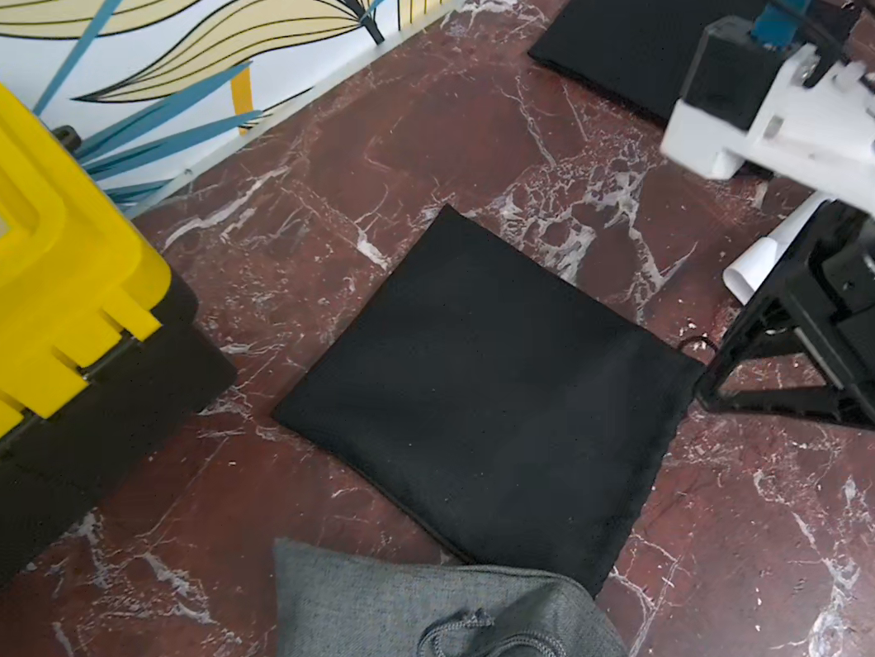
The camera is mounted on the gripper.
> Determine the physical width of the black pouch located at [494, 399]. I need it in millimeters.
242 mm
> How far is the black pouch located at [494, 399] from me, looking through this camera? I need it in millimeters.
405 mm
